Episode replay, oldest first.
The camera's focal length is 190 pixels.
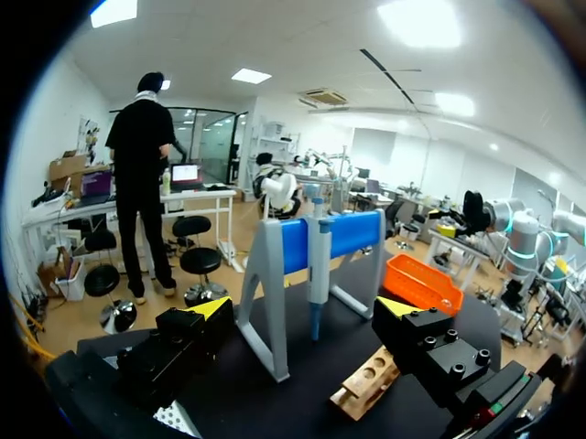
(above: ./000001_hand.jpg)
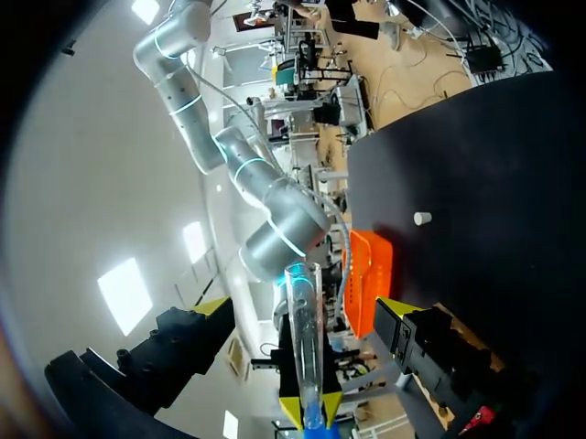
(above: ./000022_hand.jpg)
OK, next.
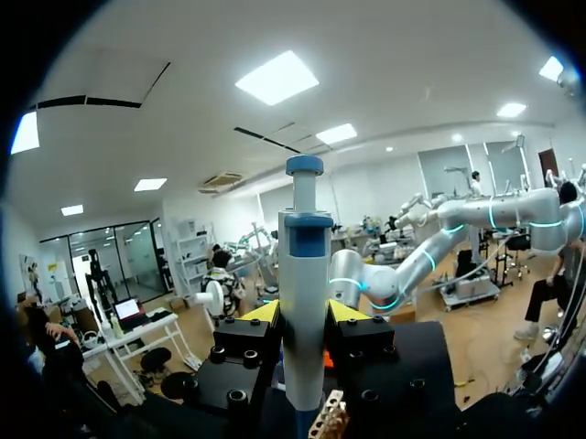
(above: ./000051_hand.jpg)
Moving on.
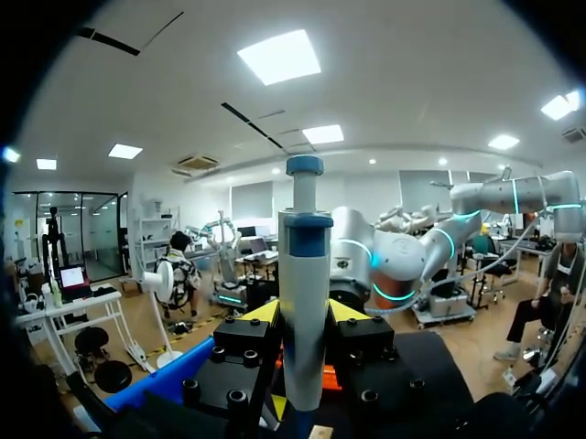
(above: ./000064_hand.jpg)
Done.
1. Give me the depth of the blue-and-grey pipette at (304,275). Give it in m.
~0.09 m
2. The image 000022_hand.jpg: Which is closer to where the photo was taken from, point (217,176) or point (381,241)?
point (381,241)
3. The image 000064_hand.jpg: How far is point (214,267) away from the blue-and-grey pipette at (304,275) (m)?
~4.93 m
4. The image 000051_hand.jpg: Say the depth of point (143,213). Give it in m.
~4.30 m
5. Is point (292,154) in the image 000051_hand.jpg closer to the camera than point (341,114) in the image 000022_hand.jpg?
no
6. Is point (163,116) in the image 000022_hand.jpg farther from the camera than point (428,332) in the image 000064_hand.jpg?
yes
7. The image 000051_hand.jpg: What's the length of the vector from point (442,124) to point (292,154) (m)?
~3.14 m
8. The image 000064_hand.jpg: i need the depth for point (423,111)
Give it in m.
~1.92 m
